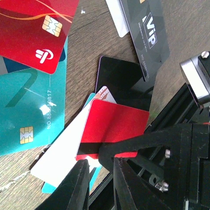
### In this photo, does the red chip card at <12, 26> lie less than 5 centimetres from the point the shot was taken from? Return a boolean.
False

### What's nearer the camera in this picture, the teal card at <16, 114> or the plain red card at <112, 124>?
teal card

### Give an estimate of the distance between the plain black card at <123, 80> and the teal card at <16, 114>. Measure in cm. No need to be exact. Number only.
9

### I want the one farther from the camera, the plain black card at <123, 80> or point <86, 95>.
plain black card at <123, 80>

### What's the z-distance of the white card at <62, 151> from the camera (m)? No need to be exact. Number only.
0.13

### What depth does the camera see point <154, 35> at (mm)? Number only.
176

